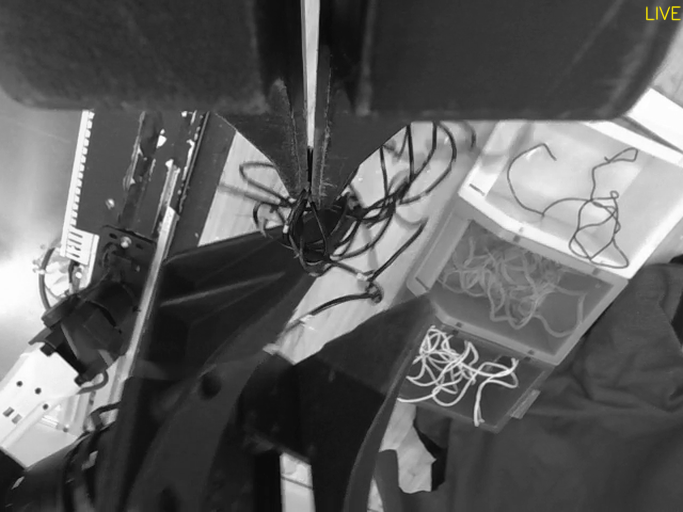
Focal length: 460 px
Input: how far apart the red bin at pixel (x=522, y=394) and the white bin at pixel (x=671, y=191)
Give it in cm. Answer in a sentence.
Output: The white bin at pixel (x=671, y=191) lies at a distance from the red bin at pixel (x=522, y=394) of about 26.3 centimetres.
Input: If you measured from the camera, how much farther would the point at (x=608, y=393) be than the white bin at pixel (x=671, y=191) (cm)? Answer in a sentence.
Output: The point at (x=608, y=393) sits deeper in the scene than the white bin at pixel (x=671, y=191), by 11.1 centimetres.
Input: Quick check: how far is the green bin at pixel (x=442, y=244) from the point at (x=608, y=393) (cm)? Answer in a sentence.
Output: The point at (x=608, y=393) lies at a distance from the green bin at pixel (x=442, y=244) of about 27.2 centimetres.
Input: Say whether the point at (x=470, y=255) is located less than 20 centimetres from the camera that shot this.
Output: no
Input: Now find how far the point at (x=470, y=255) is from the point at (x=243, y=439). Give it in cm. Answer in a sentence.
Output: Measured in 3D, the distance from the point at (x=243, y=439) to the point at (x=470, y=255) is 41.4 centimetres.
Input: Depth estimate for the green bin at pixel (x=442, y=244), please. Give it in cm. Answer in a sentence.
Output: The green bin at pixel (x=442, y=244) has a depth from the camera of 50.9 centimetres.
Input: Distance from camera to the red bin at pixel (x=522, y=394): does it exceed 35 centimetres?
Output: yes
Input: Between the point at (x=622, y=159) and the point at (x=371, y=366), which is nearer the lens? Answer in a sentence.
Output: Of the point at (x=371, y=366) and the point at (x=622, y=159), the lower depth value goes to the point at (x=371, y=366).
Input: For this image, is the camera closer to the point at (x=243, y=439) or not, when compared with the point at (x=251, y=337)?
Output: no
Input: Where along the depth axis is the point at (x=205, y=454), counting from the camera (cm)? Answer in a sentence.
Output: The range from the camera to the point at (x=205, y=454) is 12.9 centimetres.
